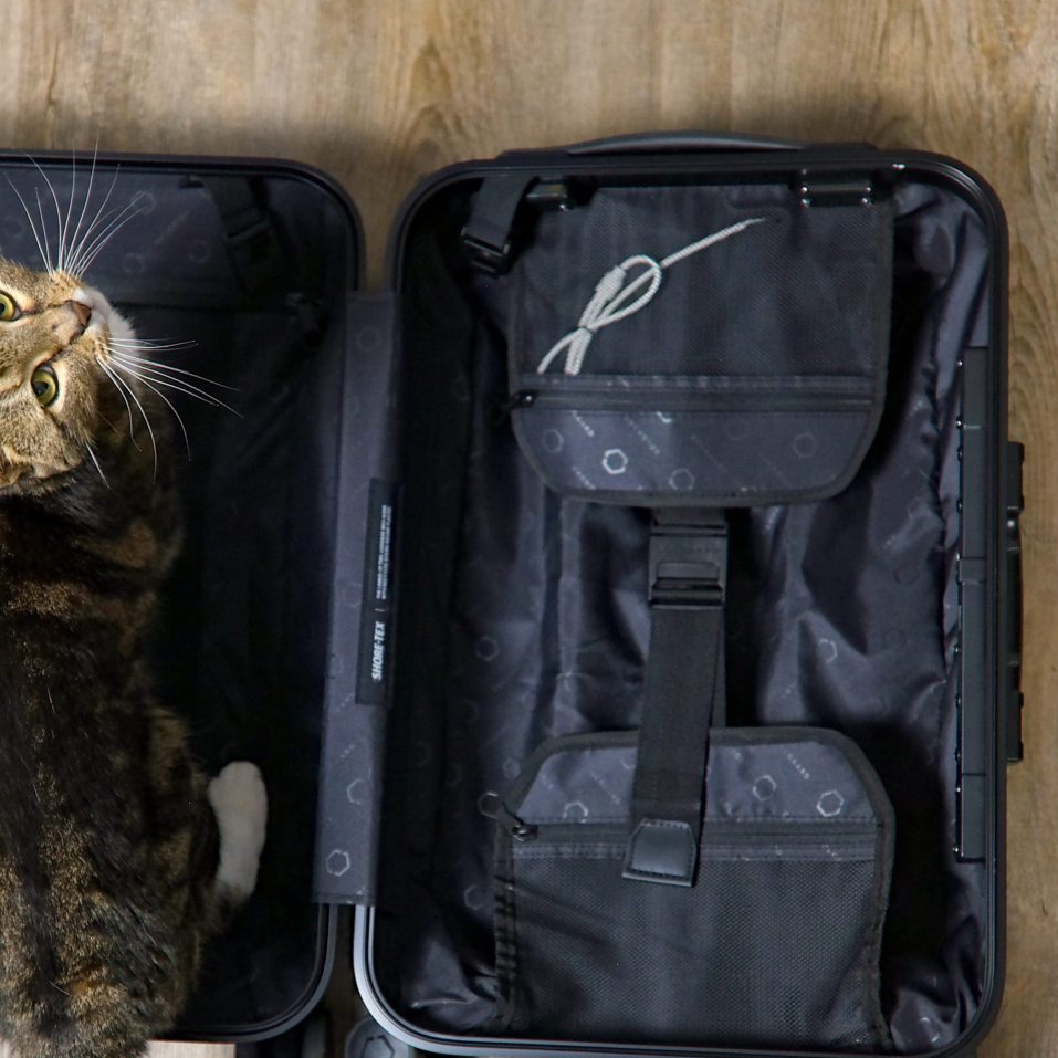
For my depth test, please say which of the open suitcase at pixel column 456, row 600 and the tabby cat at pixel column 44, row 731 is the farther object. the open suitcase
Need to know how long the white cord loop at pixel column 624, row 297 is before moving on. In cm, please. 16.3 cm
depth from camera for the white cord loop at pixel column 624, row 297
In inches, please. 39.8 in
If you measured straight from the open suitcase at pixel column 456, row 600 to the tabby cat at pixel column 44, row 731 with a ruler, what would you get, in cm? 29.1 cm
